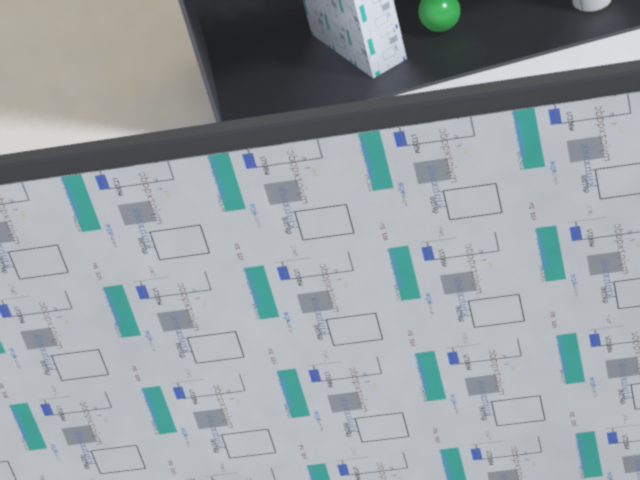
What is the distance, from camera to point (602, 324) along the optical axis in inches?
32.57

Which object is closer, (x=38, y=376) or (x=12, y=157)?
(x=12, y=157)

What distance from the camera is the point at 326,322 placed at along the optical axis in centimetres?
83.2

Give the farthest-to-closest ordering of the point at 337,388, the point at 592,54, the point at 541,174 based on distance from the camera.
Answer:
the point at 592,54 → the point at 337,388 → the point at 541,174

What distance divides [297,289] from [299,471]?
0.106 metres

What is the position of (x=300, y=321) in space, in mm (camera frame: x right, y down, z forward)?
(-8, 33, 833)

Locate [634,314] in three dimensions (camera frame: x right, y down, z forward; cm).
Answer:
(12.4, 2.9, 82.3)

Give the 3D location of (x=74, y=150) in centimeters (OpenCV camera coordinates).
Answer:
(-9.2, -3.4, 78.3)

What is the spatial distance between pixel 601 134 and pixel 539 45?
2047mm

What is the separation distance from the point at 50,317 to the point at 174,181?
0.090m

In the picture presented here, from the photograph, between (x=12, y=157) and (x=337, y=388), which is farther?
(x=337, y=388)

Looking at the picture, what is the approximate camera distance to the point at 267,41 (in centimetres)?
293.5

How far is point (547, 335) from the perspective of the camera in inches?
32.77

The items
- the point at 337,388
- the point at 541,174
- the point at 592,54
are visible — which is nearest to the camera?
the point at 541,174

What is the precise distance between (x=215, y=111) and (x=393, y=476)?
1.892 m

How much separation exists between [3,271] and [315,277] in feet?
0.404

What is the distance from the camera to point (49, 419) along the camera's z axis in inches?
34.46

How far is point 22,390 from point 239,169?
0.502ft

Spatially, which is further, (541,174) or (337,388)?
(337,388)

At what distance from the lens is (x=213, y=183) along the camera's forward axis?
787mm

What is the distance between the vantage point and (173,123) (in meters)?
2.846

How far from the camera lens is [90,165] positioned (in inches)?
30.88

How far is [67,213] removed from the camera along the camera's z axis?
2.624ft
